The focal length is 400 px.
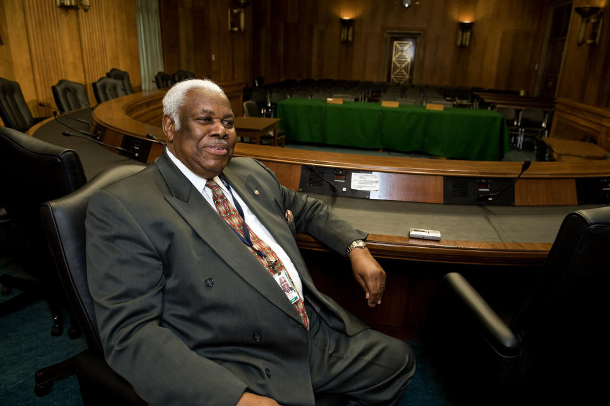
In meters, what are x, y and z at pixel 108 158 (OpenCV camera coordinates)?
(-1.14, -0.26, 2.35)

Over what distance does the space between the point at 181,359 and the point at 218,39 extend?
9.94 meters

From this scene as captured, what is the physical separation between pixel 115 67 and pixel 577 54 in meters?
8.63

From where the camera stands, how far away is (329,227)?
1.42 meters

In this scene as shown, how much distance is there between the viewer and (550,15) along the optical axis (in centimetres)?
1081

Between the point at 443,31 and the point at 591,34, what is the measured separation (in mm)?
5630

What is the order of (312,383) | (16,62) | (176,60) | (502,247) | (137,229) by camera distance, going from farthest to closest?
(176,60), (16,62), (502,247), (312,383), (137,229)

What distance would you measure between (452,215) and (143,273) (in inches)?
49.4

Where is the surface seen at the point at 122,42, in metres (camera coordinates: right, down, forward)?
(-3.31, -2.92, 7.31)

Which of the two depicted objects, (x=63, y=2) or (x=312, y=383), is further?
(x=63, y=2)

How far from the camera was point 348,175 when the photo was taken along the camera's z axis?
6.16 ft

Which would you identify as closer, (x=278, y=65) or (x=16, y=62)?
(x=16, y=62)

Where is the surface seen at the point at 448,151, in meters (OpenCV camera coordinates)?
(2.05, -0.73, 5.75)

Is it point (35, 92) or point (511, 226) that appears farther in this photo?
point (35, 92)

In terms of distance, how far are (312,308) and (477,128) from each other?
16.8ft

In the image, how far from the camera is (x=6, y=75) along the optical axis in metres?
5.20

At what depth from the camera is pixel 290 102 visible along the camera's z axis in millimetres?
6297

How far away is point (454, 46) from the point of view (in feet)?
40.4

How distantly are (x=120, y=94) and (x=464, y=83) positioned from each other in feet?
34.1

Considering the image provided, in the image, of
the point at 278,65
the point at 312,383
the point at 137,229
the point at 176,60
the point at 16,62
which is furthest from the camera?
the point at 278,65

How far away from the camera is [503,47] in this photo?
455 inches

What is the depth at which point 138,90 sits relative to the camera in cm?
791

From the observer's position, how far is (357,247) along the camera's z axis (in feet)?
4.41
